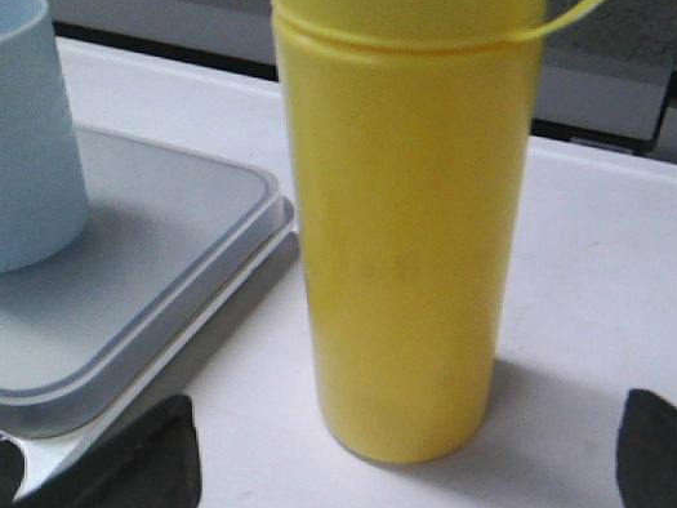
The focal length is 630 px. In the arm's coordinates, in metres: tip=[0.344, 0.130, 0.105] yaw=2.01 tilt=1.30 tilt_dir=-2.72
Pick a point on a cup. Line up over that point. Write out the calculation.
Cup: pixel (44, 205)
Where the gripper would land: below the image
Gap right in the image ≈ -0.129 m
Gap up in the image ≈ 0.117 m
Image right, in the arm's axes = (cos(yaw), sin(yaw)) = (cos(2.01), sin(2.01)) = (-0.425, 0.905)
Image up, in the arm's axes = (-sin(yaw), cos(yaw)) = (-0.905, -0.425)
Move = gap right × image right + gap up × image up = -0.129 × (-0.425, 0.905) + 0.117 × (-0.905, -0.425) = (-0.051, -0.166) m
Goal = tip + move = (0.344, 0.130) + (-0.051, -0.166) = (0.293, -0.036) m
Length of the move = √((-0.051)² + (-0.166)²) = 0.174 m
Already lined up (within 0.02 m)? 0.174 ≥ 0.02, so no
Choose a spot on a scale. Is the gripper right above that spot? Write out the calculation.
Scale: pixel (185, 223)
Where the gripper would land: below the image
Gap right in the image ≈ -0.093 m
Gap up in the image ≈ 0.144 m
Image right, in the arm's axes = (cos(yaw), sin(yaw)) = (cos(2.01), sin(2.01)) = (-0.425, 0.905)
Image up, in the arm's axes = (-sin(yaw), cos(yaw)) = (-0.905, -0.425)
Move = gap right × image right + gap up × image up = -0.093 × (-0.425, 0.905) + 0.144 × (-0.905, -0.425) = (-0.091, -0.145) m
Goal = tip + move = (0.344, 0.130) + (-0.091, -0.145) = (0.253, -0.015) m
Length of the move = √((-0.091)² + (-0.145)²) = 0.171 m
Lined up (within 0.02 m)? 0.171 ≥ 0.02, so no
